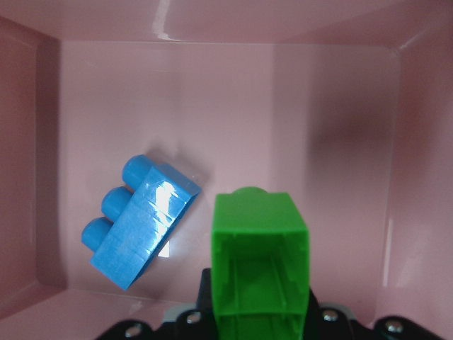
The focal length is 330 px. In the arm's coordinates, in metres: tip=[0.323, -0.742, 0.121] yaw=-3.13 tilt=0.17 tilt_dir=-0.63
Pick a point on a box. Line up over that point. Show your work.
Box: pixel (316, 102)
Spot straight below the gripper: (252, 288)
Gap right in the image ≈ 0.046 m
Gap up in the image ≈ 0.109 m
Image right, in the arm's axes = (cos(yaw), sin(yaw)) = (cos(-3.13), sin(-3.13)) = (-1.000, -0.012)
Image up, in the arm's axes = (-sin(yaw), cos(yaw)) = (0.012, -1.000)
Move = gap right × image right + gap up × image up = 0.046 × (-1.000, -0.012) + 0.109 × (0.012, -1.000) = (-0.045, -0.110) m
Goal = tip + move = (0.323, -0.742) + (-0.045, -0.110) = (0.278, -0.852) m
Length of the move = √((-0.045)² + (-0.110)²) = 0.119 m
Lined up to begin with (within 0.02 m)? 0.119 ≥ 0.02, so no
